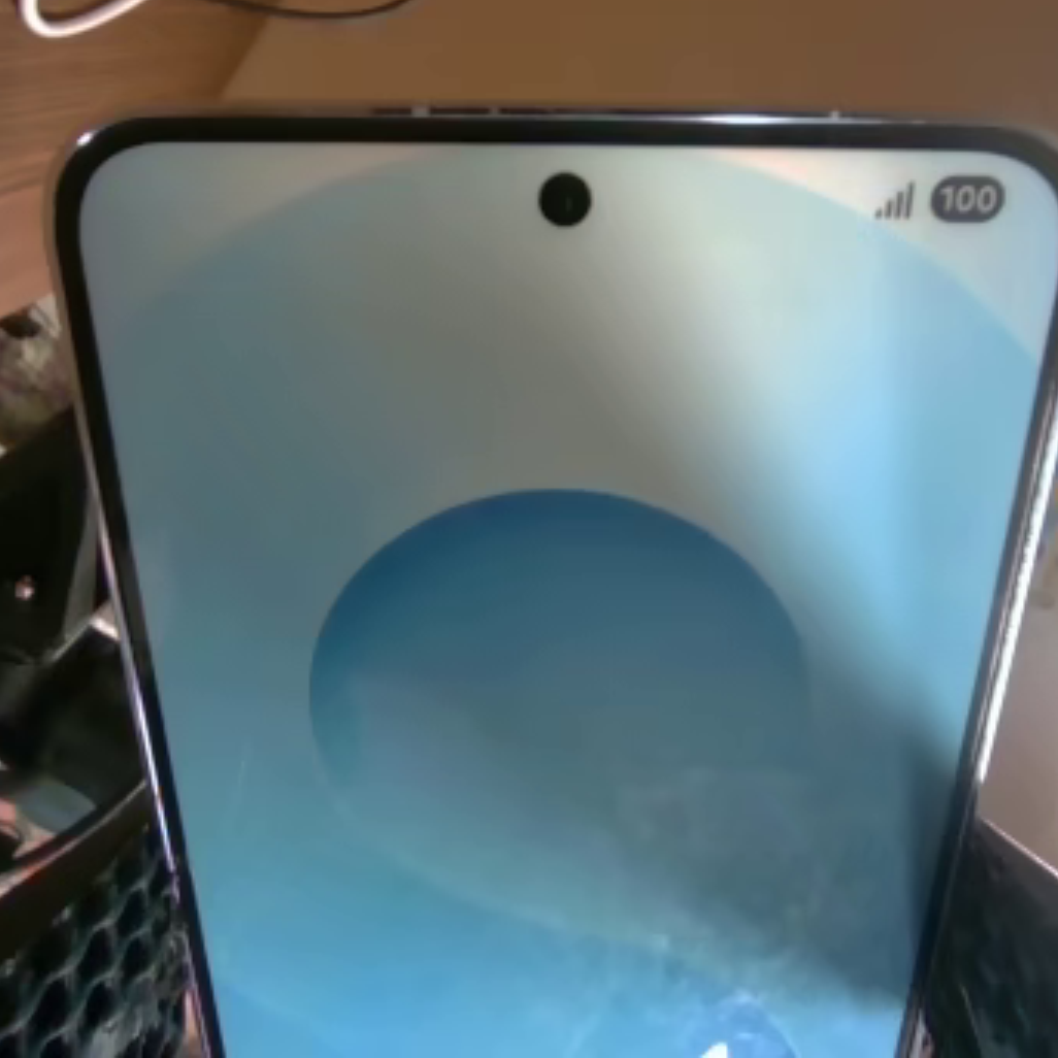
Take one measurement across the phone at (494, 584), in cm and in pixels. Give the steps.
Actual size ≈ 7.4 cm
Opposite edges: (116, 584), (1022, 584)
Apparent size = 1022 - 116 = 906 px
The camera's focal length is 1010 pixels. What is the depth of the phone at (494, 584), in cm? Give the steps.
Distance = focal length · actual size / apparent size = 1010 · 7.4 / 906 = 8.2 cm
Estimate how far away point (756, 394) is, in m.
0.076
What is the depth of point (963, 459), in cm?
7.7
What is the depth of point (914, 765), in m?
0.088
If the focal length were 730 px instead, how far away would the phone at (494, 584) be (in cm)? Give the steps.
Distance = focal length · actual size / apparent size = 730 · 7.4 / 906 = 6.0 cm
